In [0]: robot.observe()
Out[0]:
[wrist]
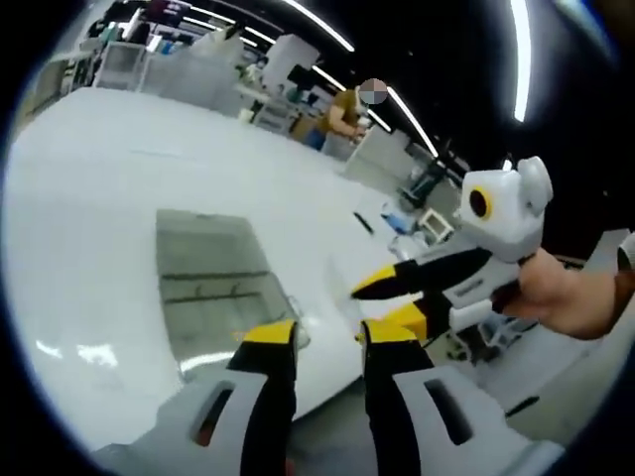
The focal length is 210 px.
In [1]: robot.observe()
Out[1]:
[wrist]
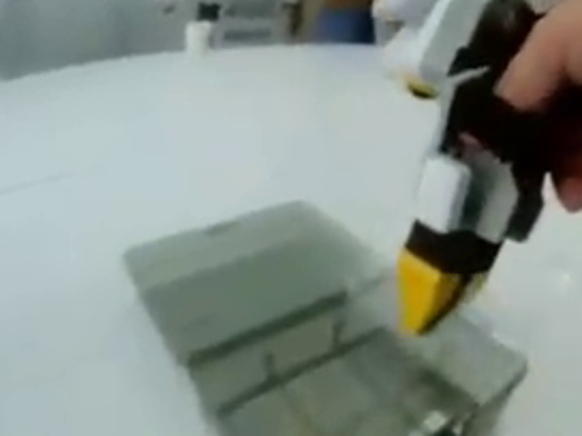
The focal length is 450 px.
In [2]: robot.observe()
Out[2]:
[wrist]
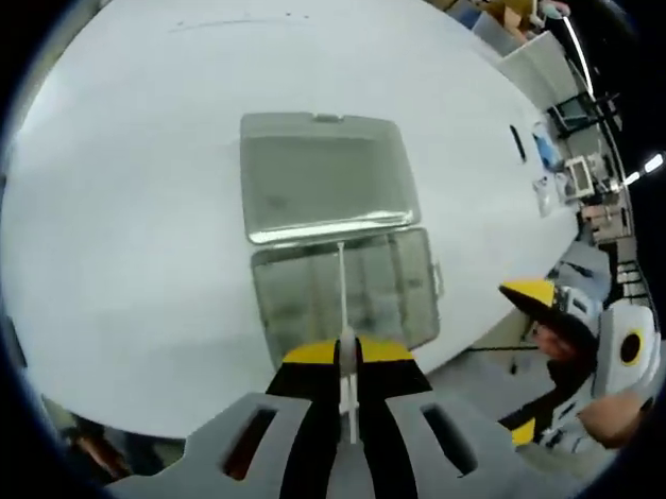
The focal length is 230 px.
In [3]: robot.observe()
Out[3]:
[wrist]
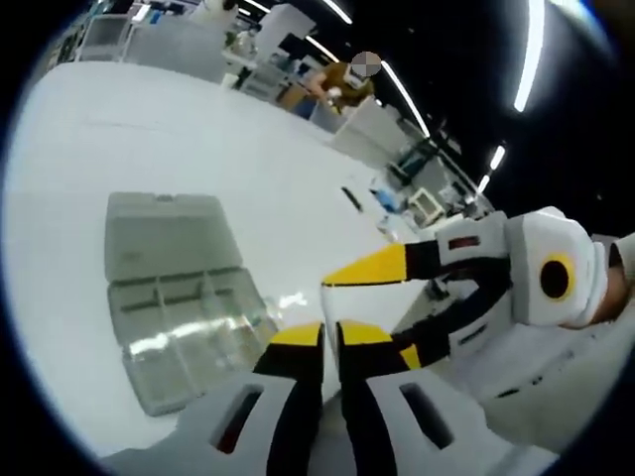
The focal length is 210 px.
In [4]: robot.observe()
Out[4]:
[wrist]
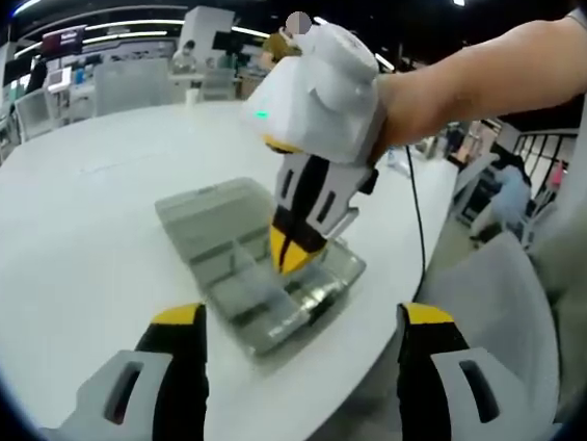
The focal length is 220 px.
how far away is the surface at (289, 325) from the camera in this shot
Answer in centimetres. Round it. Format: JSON {"result_cm": 18}
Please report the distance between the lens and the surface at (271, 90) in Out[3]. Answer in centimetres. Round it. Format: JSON {"result_cm": 237}
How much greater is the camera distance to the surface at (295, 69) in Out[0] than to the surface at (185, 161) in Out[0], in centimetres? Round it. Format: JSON {"result_cm": 266}
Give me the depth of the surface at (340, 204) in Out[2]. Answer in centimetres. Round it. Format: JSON {"result_cm": 21}
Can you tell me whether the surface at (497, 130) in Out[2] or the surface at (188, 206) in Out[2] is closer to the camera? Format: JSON {"result": "surface at (188, 206) in Out[2]"}
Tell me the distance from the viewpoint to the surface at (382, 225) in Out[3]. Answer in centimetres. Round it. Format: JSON {"result_cm": 73}
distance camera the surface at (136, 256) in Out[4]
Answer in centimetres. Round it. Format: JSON {"result_cm": 23}
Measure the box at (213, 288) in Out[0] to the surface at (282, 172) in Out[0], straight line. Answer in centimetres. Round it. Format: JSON {"result_cm": 56}
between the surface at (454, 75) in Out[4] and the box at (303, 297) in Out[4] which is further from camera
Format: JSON {"result": "box at (303, 297) in Out[4]"}
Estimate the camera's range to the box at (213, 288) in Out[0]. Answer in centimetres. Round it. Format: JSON {"result_cm": 24}
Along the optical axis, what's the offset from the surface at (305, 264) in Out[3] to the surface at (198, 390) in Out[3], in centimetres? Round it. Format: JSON {"result_cm": -23}
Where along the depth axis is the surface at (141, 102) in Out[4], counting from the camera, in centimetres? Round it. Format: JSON {"result_cm": 81}
